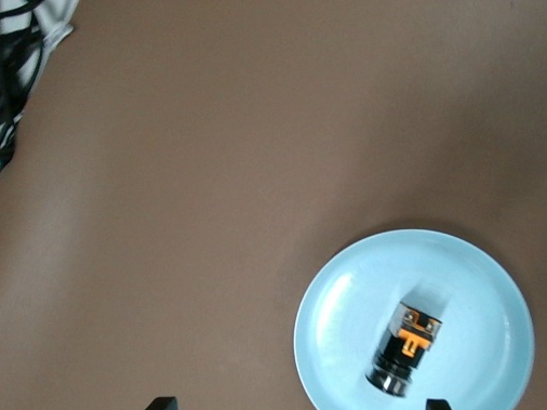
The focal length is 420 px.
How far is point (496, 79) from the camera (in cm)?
30.9
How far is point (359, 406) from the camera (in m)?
0.348
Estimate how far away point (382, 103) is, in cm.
32.2
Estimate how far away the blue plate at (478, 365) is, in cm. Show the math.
True size ~ 18.3 cm
Edge pixels: (300, 374), (526, 309)
Size in pixels = sqrt((526 - 300)**2 + (374 - 309)**2) = 235 px
Distance = focal length * true size / size in pixels = 420 * 18.3 / 235 = 32.7 cm
